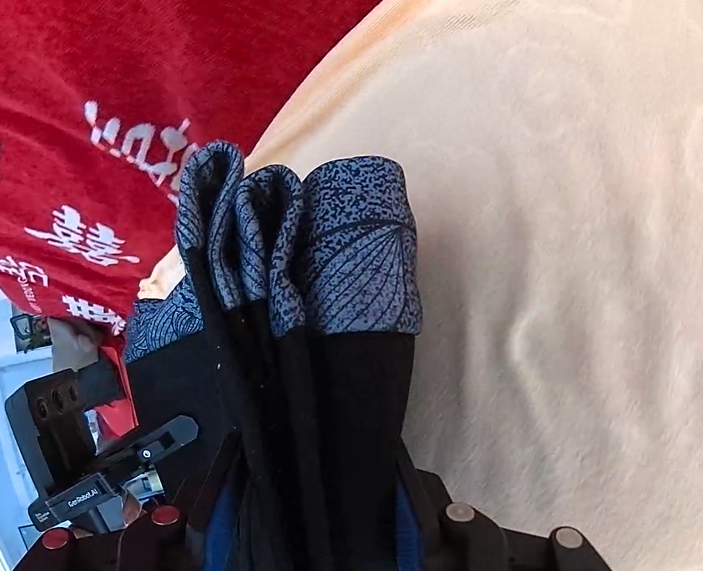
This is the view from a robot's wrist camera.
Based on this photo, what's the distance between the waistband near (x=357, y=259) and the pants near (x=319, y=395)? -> Best guess: 4 centimetres.
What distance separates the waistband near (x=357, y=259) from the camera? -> It's about 10 centimetres away.
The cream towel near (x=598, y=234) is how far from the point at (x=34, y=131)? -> About 49 centimetres.
